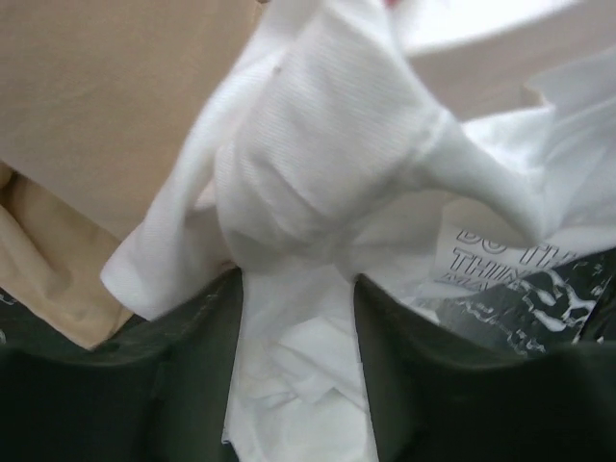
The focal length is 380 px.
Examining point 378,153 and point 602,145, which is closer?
point 378,153

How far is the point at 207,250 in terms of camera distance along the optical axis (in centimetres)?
12.0

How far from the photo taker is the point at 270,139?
87mm

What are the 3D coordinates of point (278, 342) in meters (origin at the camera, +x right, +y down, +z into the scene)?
(-0.015, 0.072, 0.249)

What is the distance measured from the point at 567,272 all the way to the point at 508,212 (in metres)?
0.275

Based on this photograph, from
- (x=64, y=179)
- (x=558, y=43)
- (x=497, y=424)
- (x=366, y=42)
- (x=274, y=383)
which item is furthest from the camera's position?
(x=274, y=383)

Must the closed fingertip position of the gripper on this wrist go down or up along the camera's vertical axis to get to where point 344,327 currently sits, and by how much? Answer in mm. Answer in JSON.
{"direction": "down", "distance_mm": 41}

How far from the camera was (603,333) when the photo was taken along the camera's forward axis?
29.7cm

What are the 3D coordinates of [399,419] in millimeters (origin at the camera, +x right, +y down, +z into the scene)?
(20, 38, 76)

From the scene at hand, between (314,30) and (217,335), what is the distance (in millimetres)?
79

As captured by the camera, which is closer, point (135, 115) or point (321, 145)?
point (321, 145)

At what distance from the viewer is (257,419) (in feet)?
0.897

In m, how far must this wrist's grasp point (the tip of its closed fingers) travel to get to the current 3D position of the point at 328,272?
0.021

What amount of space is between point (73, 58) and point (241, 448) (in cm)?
27.1

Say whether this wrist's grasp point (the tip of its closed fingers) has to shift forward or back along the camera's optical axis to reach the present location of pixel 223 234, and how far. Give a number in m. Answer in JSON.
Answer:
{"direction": "back", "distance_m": 0.040}

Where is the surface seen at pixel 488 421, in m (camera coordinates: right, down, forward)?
(0.024, 0.024, 0.047)

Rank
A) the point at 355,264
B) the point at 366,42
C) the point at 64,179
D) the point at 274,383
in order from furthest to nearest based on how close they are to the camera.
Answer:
the point at 274,383
the point at 355,264
the point at 64,179
the point at 366,42

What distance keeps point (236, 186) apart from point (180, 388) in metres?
0.048

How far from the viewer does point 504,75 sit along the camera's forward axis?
0.324 ft

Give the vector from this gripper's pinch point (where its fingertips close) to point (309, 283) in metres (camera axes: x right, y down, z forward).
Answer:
(0.006, 0.003, 0.020)

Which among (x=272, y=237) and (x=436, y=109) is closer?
(x=436, y=109)

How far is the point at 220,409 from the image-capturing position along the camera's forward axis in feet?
0.358

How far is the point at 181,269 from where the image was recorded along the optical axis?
11.5 centimetres

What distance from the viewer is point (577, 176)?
0.432 feet

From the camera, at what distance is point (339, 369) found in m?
0.249

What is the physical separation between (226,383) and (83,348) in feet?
0.763
